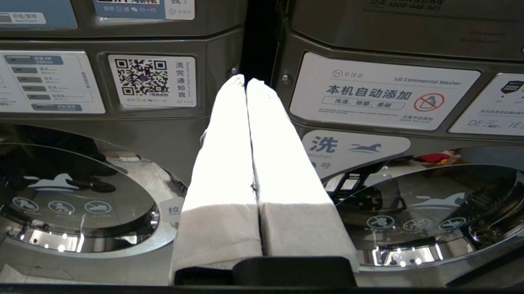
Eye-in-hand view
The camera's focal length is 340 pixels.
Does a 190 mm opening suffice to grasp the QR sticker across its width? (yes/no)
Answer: Yes
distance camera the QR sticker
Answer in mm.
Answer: 413 mm
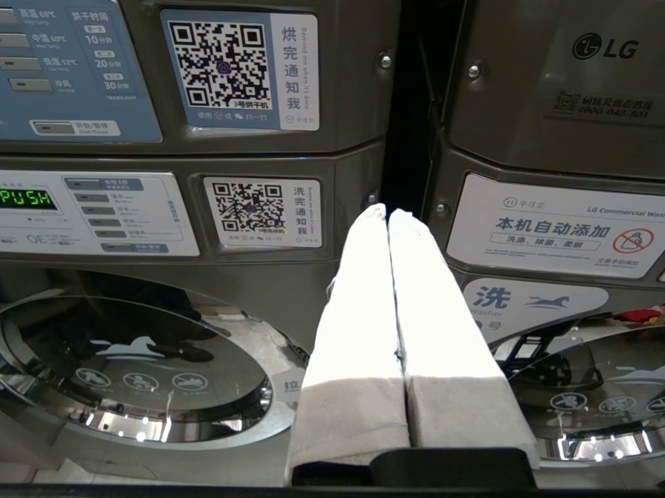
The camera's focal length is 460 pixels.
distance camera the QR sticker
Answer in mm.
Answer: 414 mm
